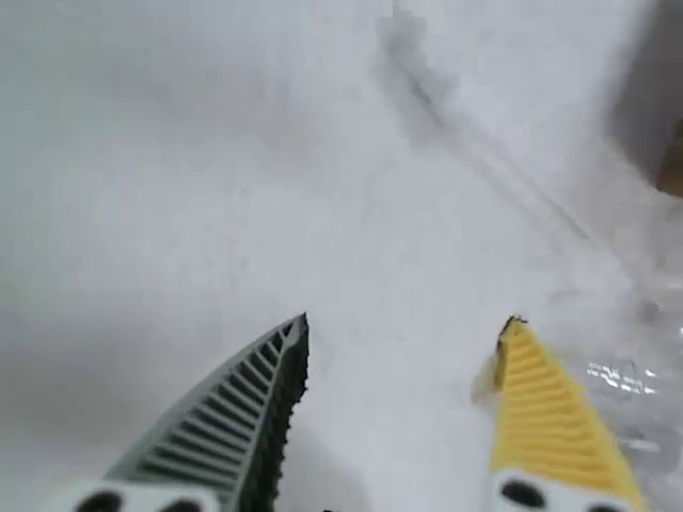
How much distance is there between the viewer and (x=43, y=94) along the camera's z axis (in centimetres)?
19.8

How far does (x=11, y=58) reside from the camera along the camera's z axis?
19.5 cm

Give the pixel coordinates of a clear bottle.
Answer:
[640, 374]

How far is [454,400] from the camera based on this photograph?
9.02 inches

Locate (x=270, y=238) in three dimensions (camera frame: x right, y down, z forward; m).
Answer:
(-0.032, -0.009, 0.211)

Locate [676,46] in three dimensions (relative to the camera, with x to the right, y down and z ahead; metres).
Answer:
(0.133, -0.085, 0.191)

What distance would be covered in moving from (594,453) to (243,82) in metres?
0.17

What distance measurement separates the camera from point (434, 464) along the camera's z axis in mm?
241

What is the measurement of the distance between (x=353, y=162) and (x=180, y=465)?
0.478ft

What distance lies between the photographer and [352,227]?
0.686 feet

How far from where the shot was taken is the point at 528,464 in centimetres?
8.3

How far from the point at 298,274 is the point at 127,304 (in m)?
0.08

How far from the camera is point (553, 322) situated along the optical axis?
0.717ft

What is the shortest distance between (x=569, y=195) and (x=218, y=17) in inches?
6.33

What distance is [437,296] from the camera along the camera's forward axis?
0.22 m
